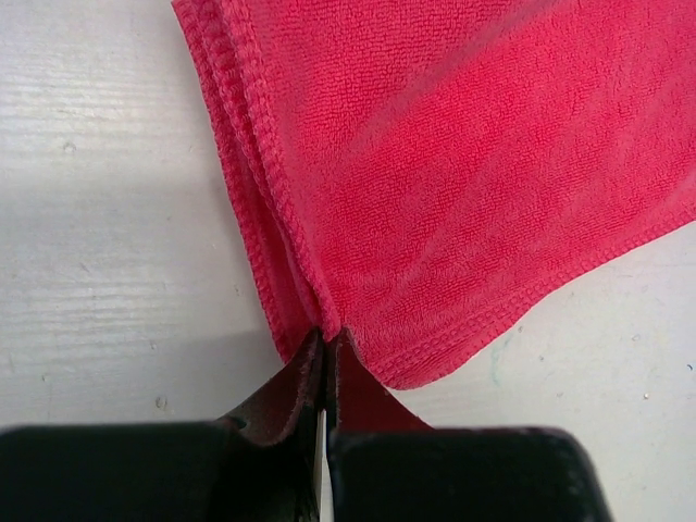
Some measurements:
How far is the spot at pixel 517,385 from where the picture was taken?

19 centimetres.

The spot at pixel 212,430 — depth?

3 centimetres.

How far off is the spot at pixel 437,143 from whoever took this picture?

15 centimetres.

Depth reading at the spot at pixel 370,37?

13 centimetres.

